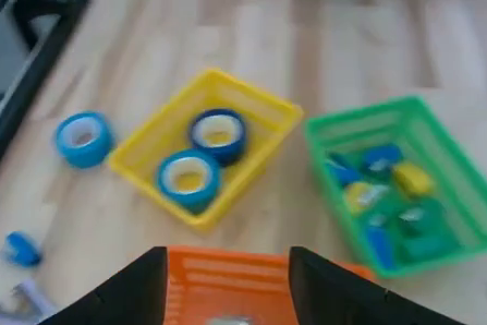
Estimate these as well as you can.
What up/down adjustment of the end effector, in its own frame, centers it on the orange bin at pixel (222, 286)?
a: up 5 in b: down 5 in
b

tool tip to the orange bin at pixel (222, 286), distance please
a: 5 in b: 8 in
b

